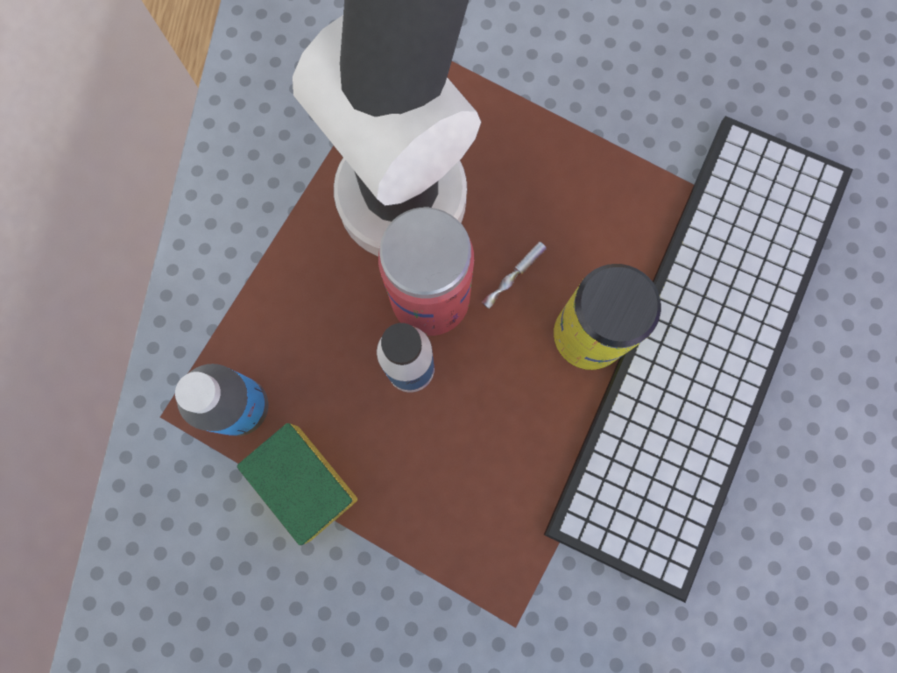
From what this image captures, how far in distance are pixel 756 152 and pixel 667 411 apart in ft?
0.872

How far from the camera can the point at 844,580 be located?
62.0cm

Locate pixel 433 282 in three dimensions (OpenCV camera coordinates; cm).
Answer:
(-1.1, -3.9, 52.0)

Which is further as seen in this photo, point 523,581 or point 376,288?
point 376,288

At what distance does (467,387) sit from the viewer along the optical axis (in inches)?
25.71

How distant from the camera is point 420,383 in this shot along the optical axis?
0.612m

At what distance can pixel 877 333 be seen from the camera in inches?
26.08

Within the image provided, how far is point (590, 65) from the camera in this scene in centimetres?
71.5

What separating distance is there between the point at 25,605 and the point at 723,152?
39.56 inches

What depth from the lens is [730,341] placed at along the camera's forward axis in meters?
0.644

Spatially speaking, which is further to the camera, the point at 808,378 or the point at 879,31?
the point at 879,31

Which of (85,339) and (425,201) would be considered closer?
(425,201)

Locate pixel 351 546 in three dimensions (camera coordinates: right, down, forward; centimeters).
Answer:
(-8.5, 18.4, 62.7)

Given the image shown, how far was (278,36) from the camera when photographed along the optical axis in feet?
2.370

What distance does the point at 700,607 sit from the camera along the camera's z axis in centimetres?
61.6

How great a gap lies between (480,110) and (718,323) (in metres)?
0.306

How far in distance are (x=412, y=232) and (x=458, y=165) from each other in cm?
15.8

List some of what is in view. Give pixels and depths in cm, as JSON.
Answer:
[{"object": "bottle", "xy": [221, 400], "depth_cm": 55.3}, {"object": "can", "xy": [607, 316], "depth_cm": 54.1}]
